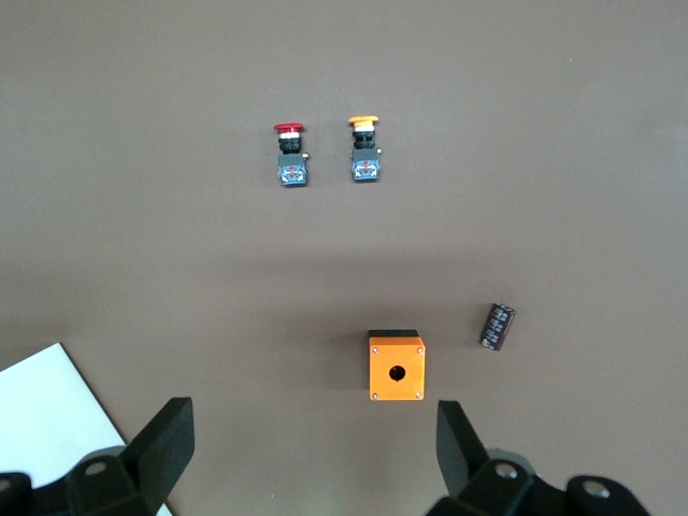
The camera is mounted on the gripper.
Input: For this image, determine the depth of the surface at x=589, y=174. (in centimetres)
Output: Approximately 56.4 centimetres.
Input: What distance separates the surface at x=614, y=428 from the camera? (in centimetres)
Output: It's about 63.2 centimetres away.
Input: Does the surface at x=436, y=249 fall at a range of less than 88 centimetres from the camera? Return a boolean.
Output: true
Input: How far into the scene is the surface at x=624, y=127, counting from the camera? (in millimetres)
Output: It's about 552 millimetres away.
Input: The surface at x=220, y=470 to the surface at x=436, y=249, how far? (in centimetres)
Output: 47.7 centimetres or so.
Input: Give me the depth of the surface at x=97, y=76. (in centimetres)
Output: The surface at x=97, y=76 sits about 54.2 centimetres away.
